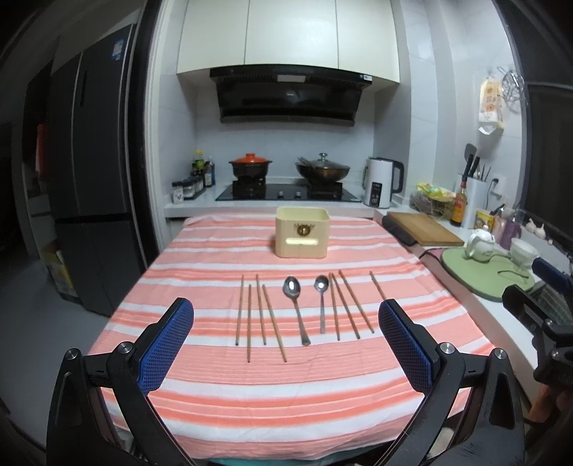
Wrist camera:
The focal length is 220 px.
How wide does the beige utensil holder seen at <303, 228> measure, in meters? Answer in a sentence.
The estimated width of the beige utensil holder seen at <303, 228> is 0.158 meters.
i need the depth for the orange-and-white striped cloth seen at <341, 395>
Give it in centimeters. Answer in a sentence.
Seen from the camera, the orange-and-white striped cloth seen at <341, 395> lies at a depth of 27.0 centimeters.
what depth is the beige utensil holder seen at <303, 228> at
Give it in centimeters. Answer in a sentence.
The beige utensil holder seen at <303, 228> is at a depth of 64.1 centimeters.
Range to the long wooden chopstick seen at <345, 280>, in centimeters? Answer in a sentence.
The long wooden chopstick seen at <345, 280> sits 56.7 centimeters from the camera.
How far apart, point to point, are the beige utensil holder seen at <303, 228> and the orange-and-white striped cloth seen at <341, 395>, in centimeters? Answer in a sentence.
The distance of the beige utensil holder seen at <303, 228> from the orange-and-white striped cloth seen at <341, 395> is about 45.9 centimeters.
